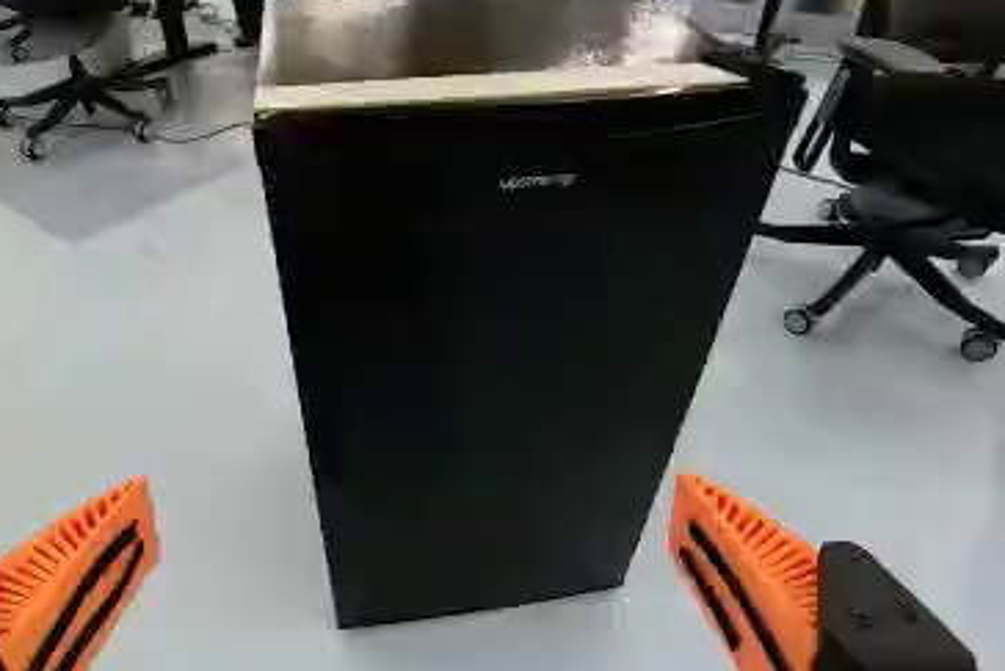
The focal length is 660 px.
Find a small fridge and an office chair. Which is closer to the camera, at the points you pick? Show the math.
Small fridge: at (512, 349), depth ~ 68.2 cm
Office chair: at (981, 73), depth ~ 151.3 cm
Depths: 68.2 < 151.3
Answer: small fridge
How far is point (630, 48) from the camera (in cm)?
62.3
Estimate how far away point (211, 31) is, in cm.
345.8
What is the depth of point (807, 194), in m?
2.012
